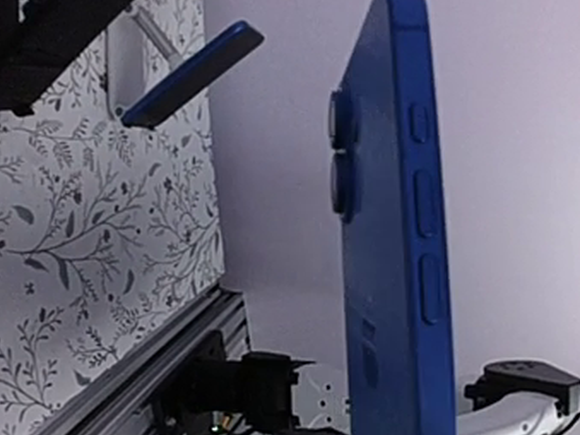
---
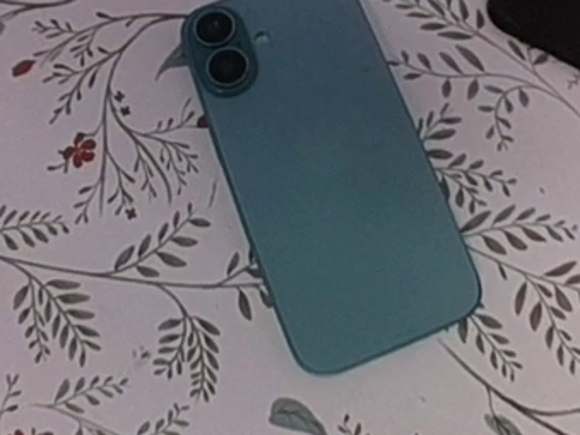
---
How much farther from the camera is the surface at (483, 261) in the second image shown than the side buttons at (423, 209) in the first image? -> 113 mm
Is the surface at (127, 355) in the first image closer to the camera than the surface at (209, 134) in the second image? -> No
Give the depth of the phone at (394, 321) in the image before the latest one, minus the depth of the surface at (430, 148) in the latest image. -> -114 mm
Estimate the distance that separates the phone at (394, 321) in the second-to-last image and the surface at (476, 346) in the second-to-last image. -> 753 mm
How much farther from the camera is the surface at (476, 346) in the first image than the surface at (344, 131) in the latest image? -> 581 mm
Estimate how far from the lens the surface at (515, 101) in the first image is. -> 724 mm
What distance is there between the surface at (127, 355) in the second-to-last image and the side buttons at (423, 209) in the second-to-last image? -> 506 mm
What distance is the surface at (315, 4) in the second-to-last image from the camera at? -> 764 mm
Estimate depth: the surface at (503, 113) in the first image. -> 731 mm
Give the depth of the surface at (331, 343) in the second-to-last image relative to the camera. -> 842 mm
